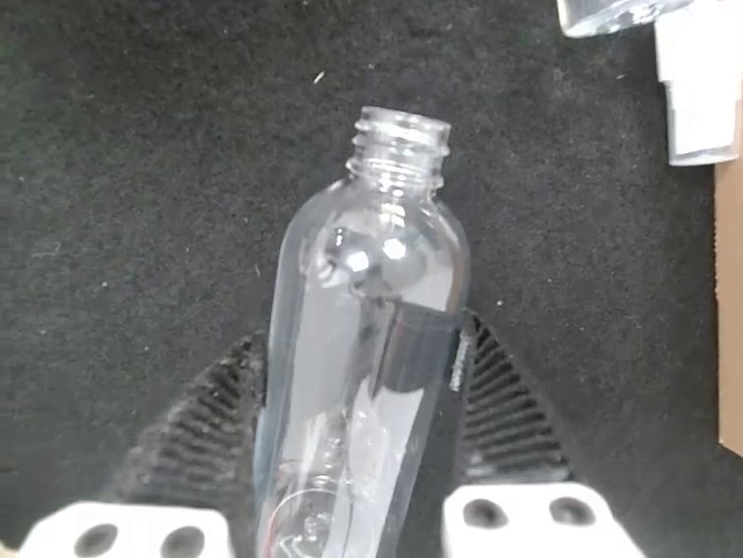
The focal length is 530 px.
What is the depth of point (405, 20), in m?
0.142
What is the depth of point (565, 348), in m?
0.160
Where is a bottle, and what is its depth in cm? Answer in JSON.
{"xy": [373, 281], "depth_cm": 13.2}
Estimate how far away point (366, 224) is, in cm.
13.3
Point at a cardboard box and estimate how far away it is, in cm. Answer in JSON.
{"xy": [728, 173], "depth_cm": 15.2}
